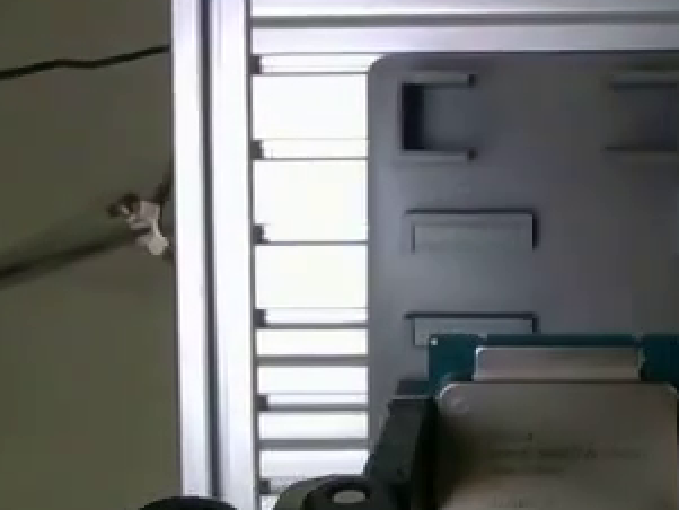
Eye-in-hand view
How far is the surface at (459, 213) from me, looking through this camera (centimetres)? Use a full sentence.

The camera sees the surface at (459, 213) at a depth of 39.9 cm.

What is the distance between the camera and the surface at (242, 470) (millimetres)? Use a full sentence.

The surface at (242, 470) lies at roughly 448 mm from the camera.

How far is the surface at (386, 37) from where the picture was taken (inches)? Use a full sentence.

The depth of the surface at (386, 37) is 16.0 in.

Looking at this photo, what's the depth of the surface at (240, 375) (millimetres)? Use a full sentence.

The surface at (240, 375) appears at a camera distance of 441 mm.

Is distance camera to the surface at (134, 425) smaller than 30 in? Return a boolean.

false

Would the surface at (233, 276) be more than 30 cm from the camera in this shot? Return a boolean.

true

